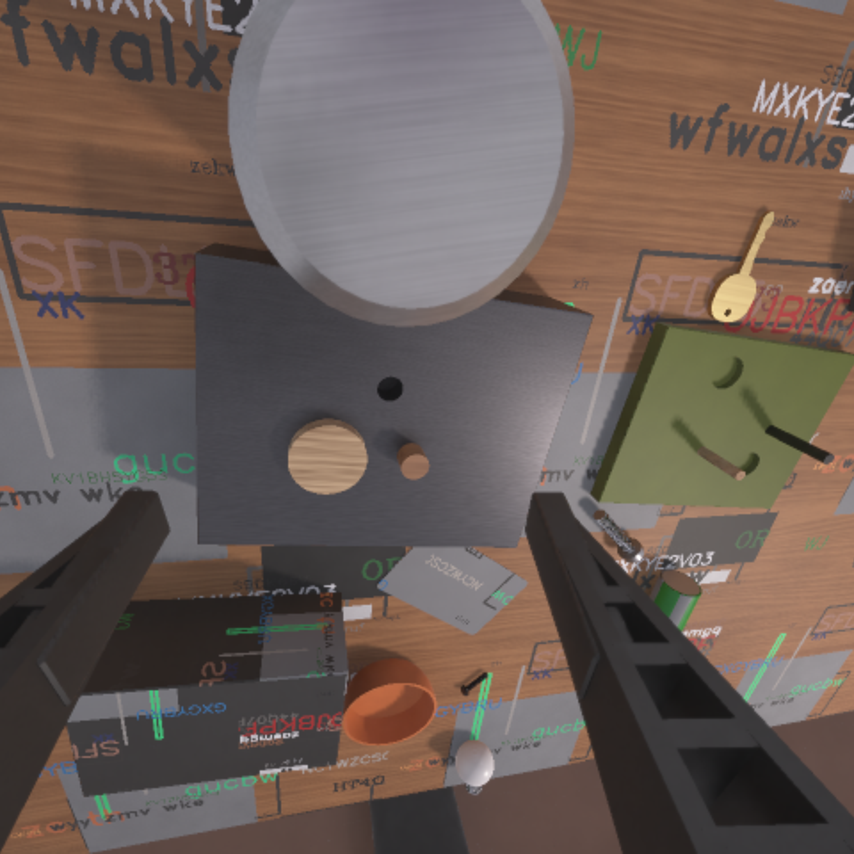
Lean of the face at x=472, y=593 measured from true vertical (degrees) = 90
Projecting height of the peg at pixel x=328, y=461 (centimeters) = 0.6
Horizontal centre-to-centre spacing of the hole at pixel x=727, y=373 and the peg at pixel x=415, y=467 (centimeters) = 18.1
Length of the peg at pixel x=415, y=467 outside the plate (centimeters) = 1.0
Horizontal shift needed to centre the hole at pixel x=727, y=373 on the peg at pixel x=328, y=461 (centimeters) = 21.5
